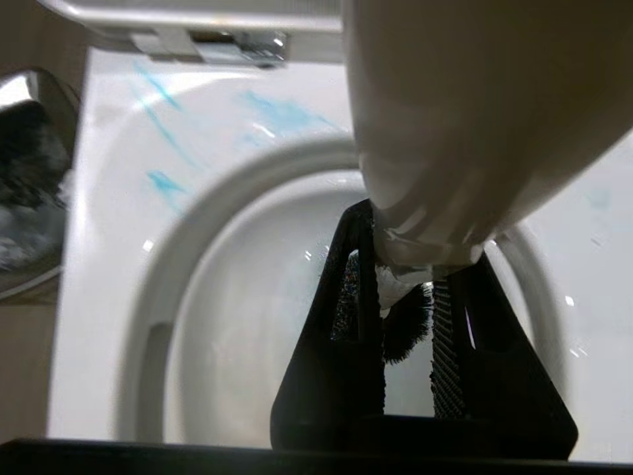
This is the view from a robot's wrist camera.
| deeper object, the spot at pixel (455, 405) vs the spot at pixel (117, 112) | the spot at pixel (117, 112) |
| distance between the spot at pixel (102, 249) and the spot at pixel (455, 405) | 277 mm |
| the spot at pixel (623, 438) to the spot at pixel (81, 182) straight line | 384 mm |
